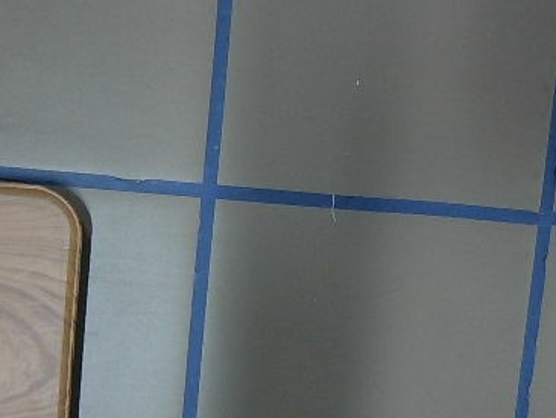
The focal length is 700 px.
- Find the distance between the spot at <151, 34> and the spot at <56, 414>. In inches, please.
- About 10.6 inches
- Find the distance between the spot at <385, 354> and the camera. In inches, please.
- About 19.9 inches
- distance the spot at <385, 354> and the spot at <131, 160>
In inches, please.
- About 8.9 inches
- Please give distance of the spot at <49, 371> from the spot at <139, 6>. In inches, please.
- About 10.1 inches
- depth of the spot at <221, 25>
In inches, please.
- About 18.8 inches
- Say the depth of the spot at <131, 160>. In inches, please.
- About 19.0 inches
